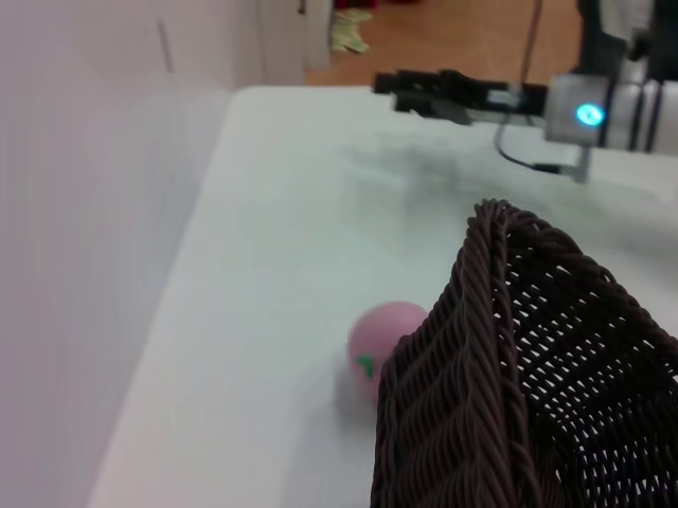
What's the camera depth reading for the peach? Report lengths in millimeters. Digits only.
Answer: 397
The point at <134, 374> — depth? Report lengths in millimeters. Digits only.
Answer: 462
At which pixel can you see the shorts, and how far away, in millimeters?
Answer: Shorts not visible.
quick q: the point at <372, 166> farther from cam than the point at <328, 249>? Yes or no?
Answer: Yes.
